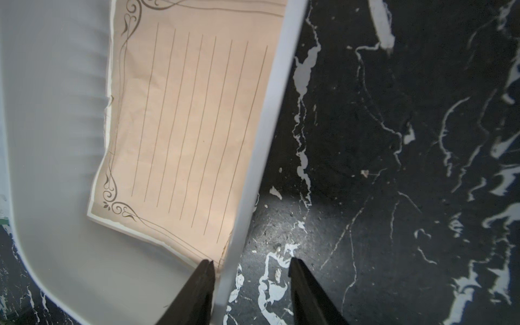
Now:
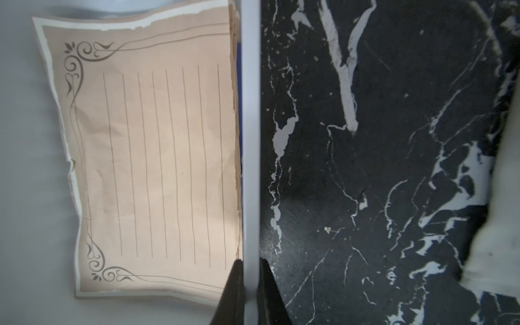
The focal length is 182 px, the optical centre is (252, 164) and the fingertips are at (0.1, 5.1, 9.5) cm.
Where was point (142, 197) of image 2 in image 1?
[162, 151]
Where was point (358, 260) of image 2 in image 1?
[408, 207]
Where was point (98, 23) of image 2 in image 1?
out of view
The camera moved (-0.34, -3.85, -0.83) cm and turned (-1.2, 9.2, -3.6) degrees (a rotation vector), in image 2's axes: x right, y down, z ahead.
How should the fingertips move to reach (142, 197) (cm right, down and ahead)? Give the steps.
In image 1: (162, 151)
Lens distortion: small
With the camera's turn undone = (162, 151) rotated by (1.2, -9.2, 3.6) degrees = (123, 138)
Parallax in y = 138 − 197 = -59 px
Pixels from centre = 138 − 164 = -26 px
Depth = (focal length × move down − pixels from centre × move ahead) / parallax = (182 × (-3.85) − (-26) × (-0.83)) / (-59) = (-700.7 − 21.58) / (-59) = -722.28 / (-59) = 12.2 cm
Right of the camera = (x − centre x) × depth / focal length = (142 − 252) × 12.2 / 182 = -7.4 cm
Down from the camera = (y − centre y) × depth / focal length = (197 − 164) × 12.2 / 182 = 2.2 cm
Offset = (right, down, depth) − fingertips = (-7.4, 2.2, 12.2) − (0.1, 5.1, 9.5) = (-7.5, -2.9, 2.7) cm
If I closed now, would that point be between the fingertips? no
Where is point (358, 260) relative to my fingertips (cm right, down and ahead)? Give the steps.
In image 1: (408, 207)
Lens distortion: small, but non-square pixels can throw off triangulation
Estimated depth ≈ 13.6 cm
Right of the camera ≈ 8.0 cm
Down from the camera ≈ 6.7 cm
Offset = (right, down, depth) − fingertips = (8.0, 6.7, 13.6) − (0.1, 5.1, 9.5) = (7.9, 1.6, 4.1) cm
If I closed now, would that point be between the fingertips? no
